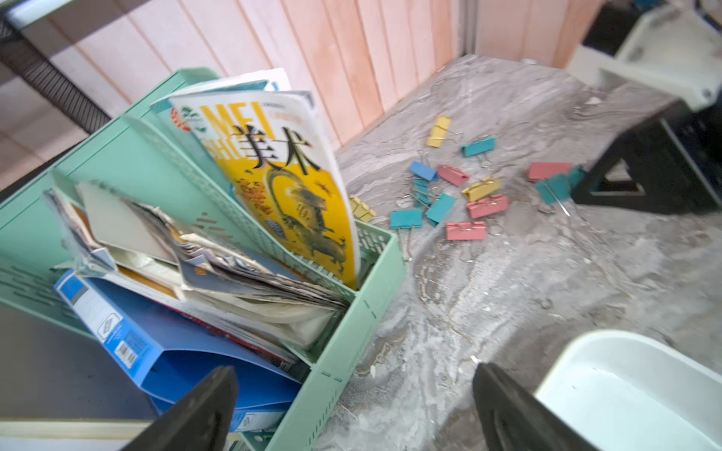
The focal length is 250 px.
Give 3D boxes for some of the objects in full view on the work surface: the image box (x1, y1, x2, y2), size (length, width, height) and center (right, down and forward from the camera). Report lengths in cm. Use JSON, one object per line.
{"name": "red binder clip", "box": [446, 221, 486, 241], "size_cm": [4.8, 2.3, 1.9], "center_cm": [14.9, 0.7, 36.6]}
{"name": "red binder clip", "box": [467, 194, 509, 219], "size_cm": [5.3, 2.3, 2.1], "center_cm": [18.5, -2.5, 37.6]}
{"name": "yellow binder clip", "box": [461, 178, 501, 202], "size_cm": [5.2, 2.0, 1.9], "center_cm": [18.6, -5.0, 39.6]}
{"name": "red binder clip", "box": [437, 165, 470, 187], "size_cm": [4.8, 2.2, 1.9], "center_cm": [15.3, -7.7, 42.8]}

